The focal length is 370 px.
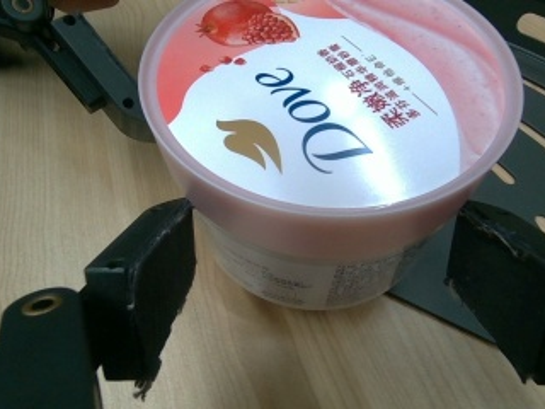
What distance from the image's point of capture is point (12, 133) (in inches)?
8.40

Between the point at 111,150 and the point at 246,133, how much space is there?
15.8 cm

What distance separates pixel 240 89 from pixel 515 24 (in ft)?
0.853

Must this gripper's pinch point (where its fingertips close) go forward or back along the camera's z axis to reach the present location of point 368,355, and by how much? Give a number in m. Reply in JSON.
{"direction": "forward", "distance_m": 0.032}

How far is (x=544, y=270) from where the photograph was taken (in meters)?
0.063

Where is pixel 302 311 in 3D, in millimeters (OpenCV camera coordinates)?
(13, 45, 155)

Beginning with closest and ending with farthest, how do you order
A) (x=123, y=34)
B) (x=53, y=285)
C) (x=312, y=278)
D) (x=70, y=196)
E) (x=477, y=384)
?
(x=312, y=278), (x=477, y=384), (x=53, y=285), (x=70, y=196), (x=123, y=34)

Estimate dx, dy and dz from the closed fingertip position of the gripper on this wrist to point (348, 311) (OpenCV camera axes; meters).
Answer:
(0.019, 0.038, 0.043)

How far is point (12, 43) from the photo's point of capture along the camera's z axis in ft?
0.858

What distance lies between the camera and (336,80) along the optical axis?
7.9 centimetres

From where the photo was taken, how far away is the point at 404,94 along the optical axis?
0.249 ft

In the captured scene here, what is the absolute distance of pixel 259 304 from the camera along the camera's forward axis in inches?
6.16

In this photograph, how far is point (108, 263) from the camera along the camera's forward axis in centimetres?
6.4

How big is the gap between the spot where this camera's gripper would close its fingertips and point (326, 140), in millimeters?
45

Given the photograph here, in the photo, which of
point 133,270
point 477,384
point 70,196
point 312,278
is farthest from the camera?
point 70,196

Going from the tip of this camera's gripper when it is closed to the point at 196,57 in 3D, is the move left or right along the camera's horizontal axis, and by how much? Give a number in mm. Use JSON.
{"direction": "left", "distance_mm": 30}

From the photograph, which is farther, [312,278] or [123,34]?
[123,34]

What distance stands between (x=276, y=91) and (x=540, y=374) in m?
0.074

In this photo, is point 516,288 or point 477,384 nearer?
point 516,288

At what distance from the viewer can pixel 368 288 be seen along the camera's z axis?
96 millimetres

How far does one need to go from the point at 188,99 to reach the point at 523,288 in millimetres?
76

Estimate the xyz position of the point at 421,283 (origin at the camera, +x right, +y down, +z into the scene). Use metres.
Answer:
(0.065, 0.034, 0.158)

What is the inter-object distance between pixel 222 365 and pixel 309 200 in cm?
10.4

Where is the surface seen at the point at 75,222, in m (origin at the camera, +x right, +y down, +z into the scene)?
(-0.094, 0.009, 0.180)

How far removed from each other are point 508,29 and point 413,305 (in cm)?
21.6

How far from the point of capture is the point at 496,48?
79 millimetres

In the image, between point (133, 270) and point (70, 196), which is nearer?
point (133, 270)
